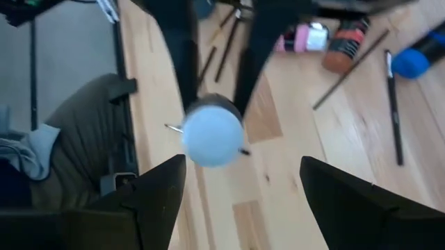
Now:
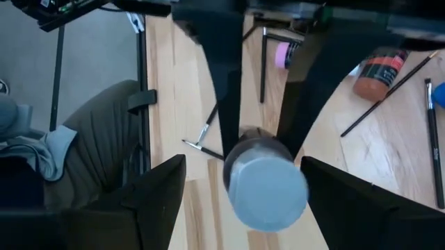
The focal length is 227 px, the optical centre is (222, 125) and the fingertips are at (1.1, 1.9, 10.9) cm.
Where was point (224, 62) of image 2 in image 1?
[177, 31]
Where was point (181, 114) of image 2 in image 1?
[161, 101]
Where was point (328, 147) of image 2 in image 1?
[303, 121]
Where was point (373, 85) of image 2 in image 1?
[339, 58]
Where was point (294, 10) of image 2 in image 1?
out of view
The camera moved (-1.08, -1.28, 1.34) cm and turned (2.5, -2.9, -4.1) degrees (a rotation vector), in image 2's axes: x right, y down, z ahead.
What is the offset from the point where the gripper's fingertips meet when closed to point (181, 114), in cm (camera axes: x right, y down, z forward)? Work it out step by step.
In image 1: (161, 101)
Lens distortion: small
Without the rotation = (161, 101) rotated by (-2.5, 2.9, 4.1) degrees = (175, 107)
Shift in y = 107 − 114 = -7 px, too small to triangulate
Depth ≈ 36.1 cm
Right of the camera = (x − centre x) × depth ÷ focal length = (181 − 222) × 36.1 ÷ 227 = -6.5 cm
Down from the camera = (y − centre y) × depth ÷ focal length = (114 − 125) × 36.1 ÷ 227 = -1.7 cm
Offset = (right, down, depth) − fingertips = (-6.5, -1.7, 36.1) − (1.1, 1.9, 10.9) = (-7.6, -3.6, 25.2) cm
If I closed now, would that point be between the fingertips? no
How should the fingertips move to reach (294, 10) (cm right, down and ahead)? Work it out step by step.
In image 1: out of view, so can't triangulate
Depth ≈ 9.9 cm
Right of the camera = (x − centre x) × depth ÷ focal length = (294 − 222) × 9.9 ÷ 227 = 3.1 cm
Down from the camera = (y − centre y) × depth ÷ focal length = (10 − 125) × 9.9 ÷ 227 = -5.0 cm
Offset = (right, down, depth) − fingertips = (3.1, -5.0, 9.9) − (1.1, 1.9, 10.9) = (2.0, -6.9, -1.0) cm
If I closed now, would that point be between the fingertips? no
